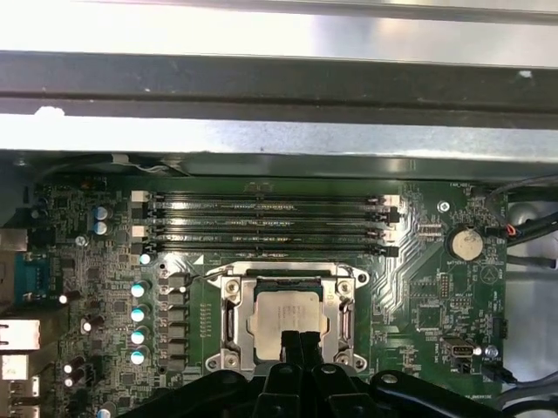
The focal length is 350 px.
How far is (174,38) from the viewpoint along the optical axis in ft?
0.783

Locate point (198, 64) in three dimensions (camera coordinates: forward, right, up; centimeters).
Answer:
(6.6, -1.5, 2.8)

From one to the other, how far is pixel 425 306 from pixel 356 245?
61mm

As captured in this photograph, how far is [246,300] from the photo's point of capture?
21.0cm

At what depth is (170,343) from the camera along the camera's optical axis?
8.29 inches

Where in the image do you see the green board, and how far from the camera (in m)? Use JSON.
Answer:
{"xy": [418, 296], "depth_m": 0.222}

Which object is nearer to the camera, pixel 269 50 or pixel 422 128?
pixel 422 128

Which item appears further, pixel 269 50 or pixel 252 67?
pixel 269 50

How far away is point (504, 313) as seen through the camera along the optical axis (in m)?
0.225

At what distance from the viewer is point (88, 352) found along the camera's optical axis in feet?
0.705

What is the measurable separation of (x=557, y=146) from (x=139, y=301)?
216 mm

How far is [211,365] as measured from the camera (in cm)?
21.7

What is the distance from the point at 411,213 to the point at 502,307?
0.088m

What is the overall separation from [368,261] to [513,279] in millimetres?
111

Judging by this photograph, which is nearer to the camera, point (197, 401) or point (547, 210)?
point (197, 401)

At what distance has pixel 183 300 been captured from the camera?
8.28 inches

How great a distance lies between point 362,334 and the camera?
0.727 feet

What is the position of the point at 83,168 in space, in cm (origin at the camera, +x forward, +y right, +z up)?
(18.8, -10.6, 2.4)
